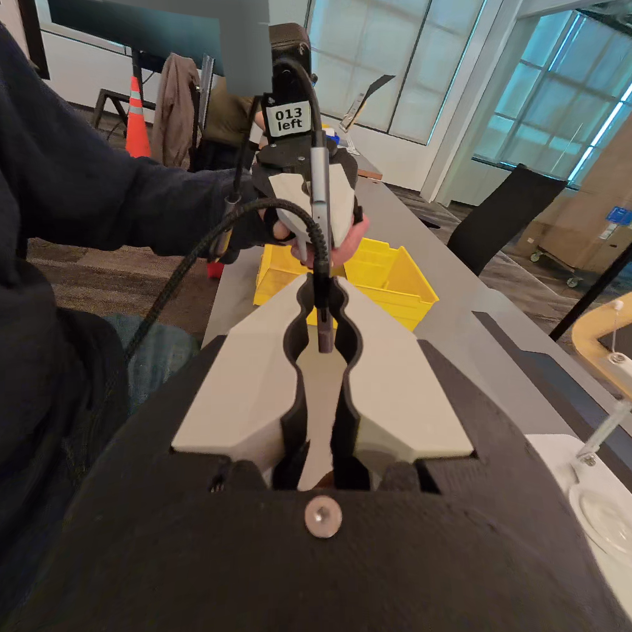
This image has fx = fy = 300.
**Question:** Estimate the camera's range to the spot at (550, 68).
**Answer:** 4209 mm

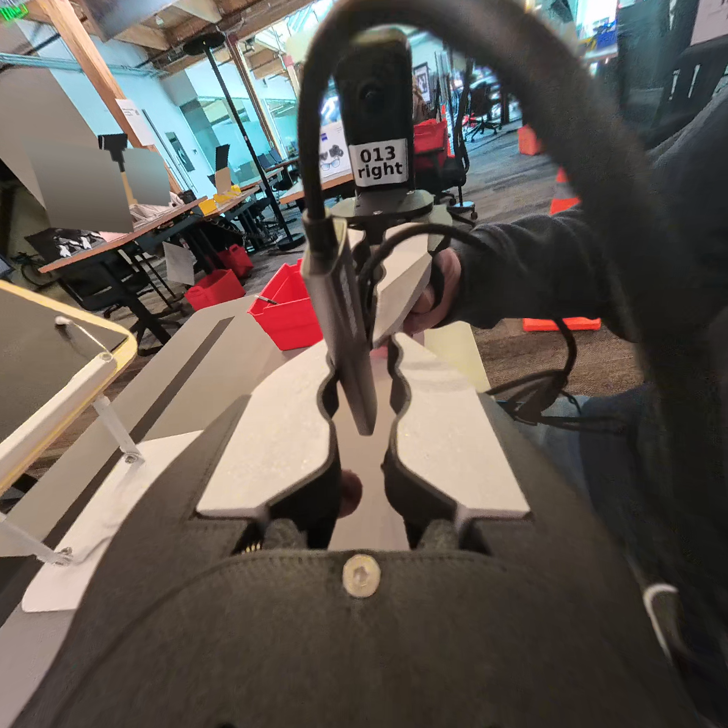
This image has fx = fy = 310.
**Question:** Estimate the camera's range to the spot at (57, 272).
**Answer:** 2351 mm

